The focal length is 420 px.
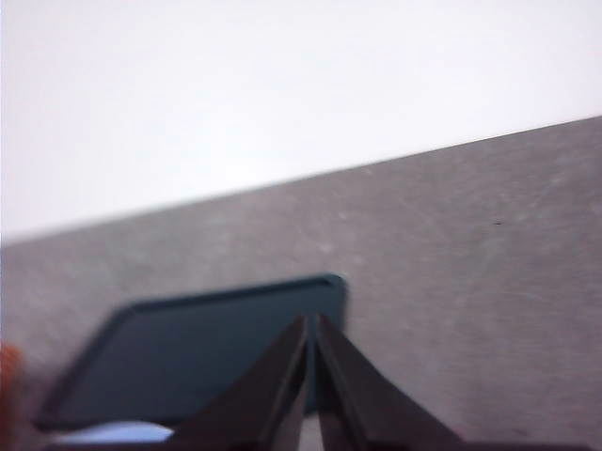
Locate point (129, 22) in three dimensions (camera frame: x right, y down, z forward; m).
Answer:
(-0.283, -0.319, 0.674)

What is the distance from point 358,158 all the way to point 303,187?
0.114m

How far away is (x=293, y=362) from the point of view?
0.092m

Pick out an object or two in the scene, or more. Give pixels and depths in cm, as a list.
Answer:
- flat black rectangular tray (188, 357): 36.6 cm

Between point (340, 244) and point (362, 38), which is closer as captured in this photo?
point (340, 244)

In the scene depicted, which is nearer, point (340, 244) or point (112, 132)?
point (340, 244)

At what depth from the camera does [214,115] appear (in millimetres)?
729

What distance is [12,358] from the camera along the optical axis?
340 millimetres

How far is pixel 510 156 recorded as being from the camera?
1.998 ft

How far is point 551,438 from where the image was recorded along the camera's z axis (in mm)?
236

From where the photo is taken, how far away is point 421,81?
2.200 feet

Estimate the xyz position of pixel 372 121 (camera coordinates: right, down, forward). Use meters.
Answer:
(0.104, -0.171, 0.707)

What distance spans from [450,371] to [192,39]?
2.024 feet

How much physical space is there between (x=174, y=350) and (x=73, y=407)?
8.6cm

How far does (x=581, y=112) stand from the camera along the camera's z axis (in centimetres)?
66.7

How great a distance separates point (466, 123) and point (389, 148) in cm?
12.6

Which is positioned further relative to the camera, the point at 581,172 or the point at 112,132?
the point at 112,132

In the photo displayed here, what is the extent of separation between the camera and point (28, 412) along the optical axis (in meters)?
0.361
